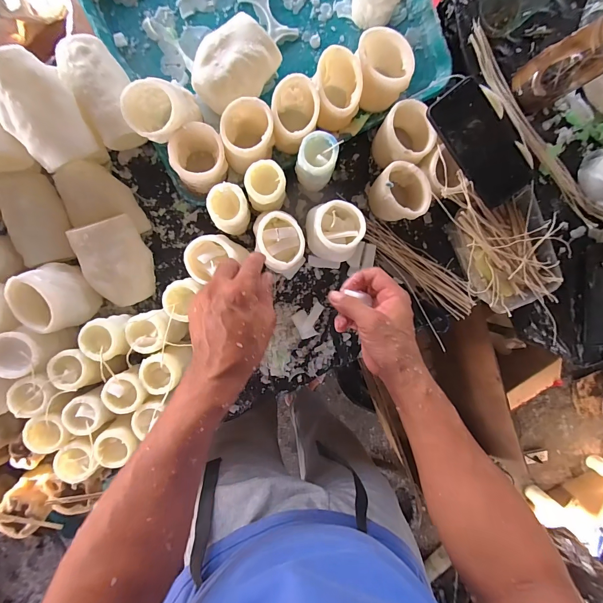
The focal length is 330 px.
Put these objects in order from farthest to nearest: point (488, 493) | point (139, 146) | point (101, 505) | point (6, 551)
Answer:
point (6, 551) > point (139, 146) > point (488, 493) > point (101, 505)

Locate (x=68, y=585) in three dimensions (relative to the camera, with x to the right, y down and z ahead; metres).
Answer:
(-0.177, 0.216, 0.253)

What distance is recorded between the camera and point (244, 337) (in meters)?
0.314

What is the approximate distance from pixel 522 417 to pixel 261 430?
1.197 metres

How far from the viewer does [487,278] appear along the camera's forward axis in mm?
479

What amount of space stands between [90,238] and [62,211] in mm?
68

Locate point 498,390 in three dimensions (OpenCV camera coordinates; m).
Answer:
(0.383, 0.174, 0.646)

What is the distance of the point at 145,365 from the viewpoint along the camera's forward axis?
0.425 metres

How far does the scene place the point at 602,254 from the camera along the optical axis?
0.516 m

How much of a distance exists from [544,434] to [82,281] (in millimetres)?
1658

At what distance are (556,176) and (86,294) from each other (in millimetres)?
688

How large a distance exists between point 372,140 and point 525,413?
4.367 feet

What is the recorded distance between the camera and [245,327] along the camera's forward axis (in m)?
0.314

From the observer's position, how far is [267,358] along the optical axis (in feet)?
1.707

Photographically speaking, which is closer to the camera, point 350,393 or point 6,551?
point 350,393

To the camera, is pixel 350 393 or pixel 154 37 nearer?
pixel 154 37

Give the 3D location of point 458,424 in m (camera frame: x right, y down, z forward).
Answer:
(0.166, 0.130, 0.352)

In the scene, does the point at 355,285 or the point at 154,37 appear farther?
the point at 154,37

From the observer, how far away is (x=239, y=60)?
1.426 ft

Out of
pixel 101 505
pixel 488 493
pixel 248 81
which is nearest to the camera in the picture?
pixel 101 505

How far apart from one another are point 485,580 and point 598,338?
41.5cm

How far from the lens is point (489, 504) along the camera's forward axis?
0.328 m

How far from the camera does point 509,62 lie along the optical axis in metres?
0.464
